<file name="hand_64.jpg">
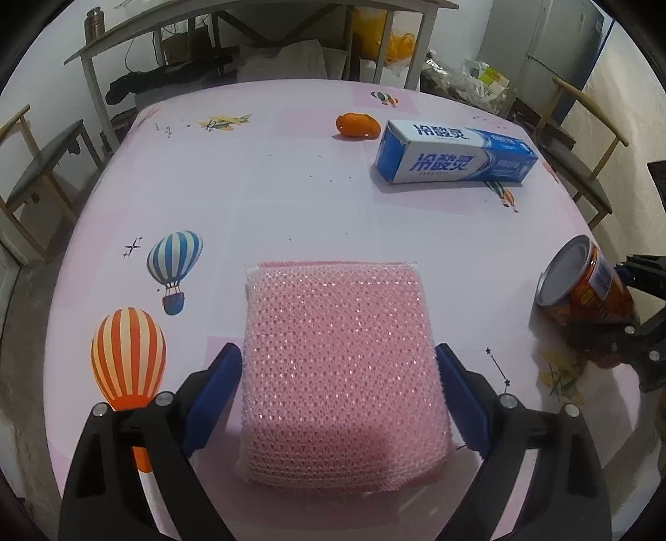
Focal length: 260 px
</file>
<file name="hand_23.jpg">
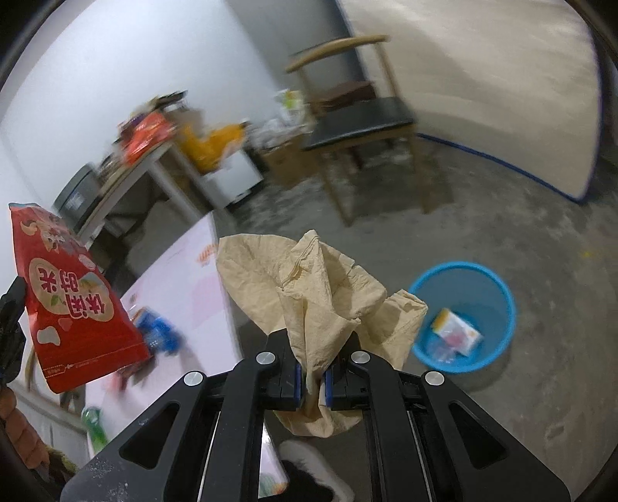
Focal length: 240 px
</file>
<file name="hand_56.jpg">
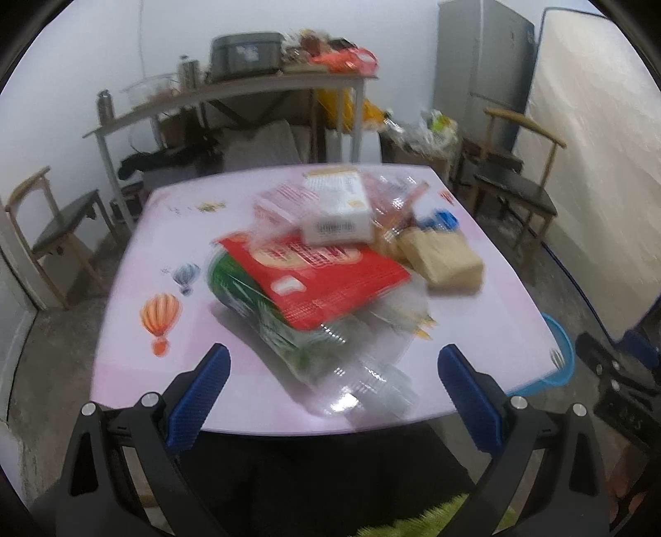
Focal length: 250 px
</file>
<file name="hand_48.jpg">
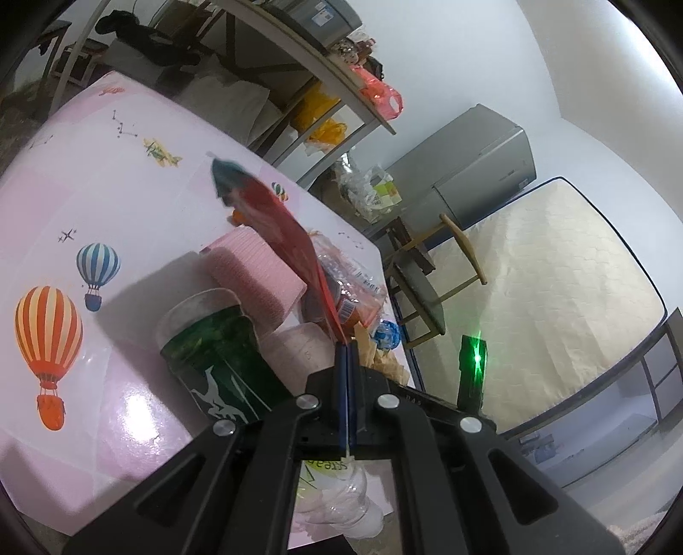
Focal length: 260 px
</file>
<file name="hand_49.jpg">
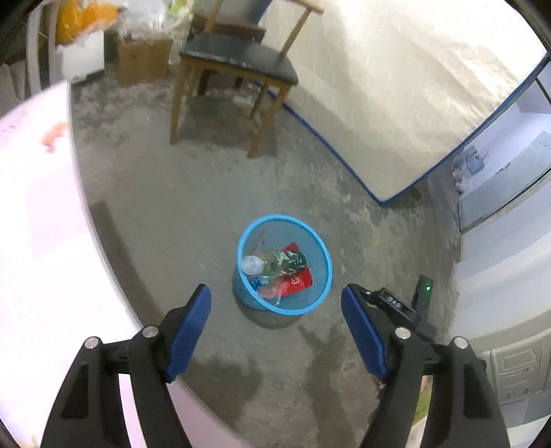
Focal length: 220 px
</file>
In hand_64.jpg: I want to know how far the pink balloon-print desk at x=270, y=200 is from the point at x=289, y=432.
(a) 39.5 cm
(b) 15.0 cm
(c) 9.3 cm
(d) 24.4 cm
(b) 15.0 cm
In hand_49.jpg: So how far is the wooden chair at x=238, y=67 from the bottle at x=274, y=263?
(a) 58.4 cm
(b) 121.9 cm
(a) 58.4 cm
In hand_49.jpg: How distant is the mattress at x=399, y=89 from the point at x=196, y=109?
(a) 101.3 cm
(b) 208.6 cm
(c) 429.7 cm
(a) 101.3 cm
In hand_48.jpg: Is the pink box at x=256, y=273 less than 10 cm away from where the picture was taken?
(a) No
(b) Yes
(a) No
